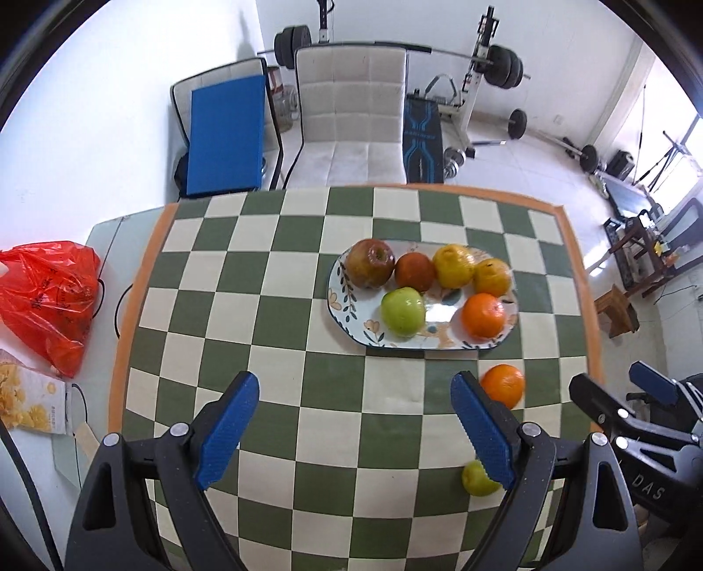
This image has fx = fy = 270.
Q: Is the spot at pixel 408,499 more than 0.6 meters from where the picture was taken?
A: no
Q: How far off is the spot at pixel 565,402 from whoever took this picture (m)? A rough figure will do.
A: Maybe 0.31 meters.
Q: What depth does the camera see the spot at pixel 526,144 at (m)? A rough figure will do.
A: Roughly 1.68 meters from the viewpoint.
